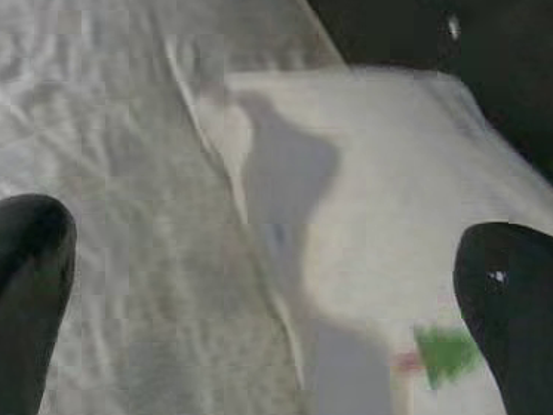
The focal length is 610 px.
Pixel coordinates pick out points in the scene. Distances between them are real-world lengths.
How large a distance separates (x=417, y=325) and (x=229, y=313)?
0.598ft

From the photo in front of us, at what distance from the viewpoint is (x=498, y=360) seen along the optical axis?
9.3 cm

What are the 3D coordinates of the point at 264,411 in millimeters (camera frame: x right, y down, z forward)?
(-9, 165, 488)

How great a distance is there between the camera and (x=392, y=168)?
533 mm

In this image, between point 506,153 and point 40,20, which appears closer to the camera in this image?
point 506,153

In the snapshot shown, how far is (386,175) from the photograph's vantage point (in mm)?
526

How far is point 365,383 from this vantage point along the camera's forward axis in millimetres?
426

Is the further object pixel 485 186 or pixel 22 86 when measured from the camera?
pixel 22 86

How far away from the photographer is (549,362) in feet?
0.265

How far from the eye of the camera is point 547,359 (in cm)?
8.1

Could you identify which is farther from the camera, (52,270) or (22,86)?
(22,86)

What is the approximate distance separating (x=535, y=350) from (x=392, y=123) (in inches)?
20.58

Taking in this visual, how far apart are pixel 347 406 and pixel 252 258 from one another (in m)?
0.217

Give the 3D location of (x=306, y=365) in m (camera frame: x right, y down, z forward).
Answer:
(0.026, 0.136, 0.523)

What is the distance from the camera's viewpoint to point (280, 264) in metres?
0.541

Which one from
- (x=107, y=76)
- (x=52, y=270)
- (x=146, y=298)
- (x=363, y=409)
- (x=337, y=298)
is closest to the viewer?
(x=52, y=270)

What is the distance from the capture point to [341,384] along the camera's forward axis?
1.438ft

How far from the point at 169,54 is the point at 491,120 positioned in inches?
16.99

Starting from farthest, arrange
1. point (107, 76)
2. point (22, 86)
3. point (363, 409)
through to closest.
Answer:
1. point (107, 76)
2. point (22, 86)
3. point (363, 409)

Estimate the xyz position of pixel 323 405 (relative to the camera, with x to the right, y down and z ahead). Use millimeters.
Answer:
(36, 147, 453)

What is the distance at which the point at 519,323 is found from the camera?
0.088 meters

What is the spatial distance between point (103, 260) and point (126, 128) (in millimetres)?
207

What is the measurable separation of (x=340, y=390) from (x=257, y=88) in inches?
14.29
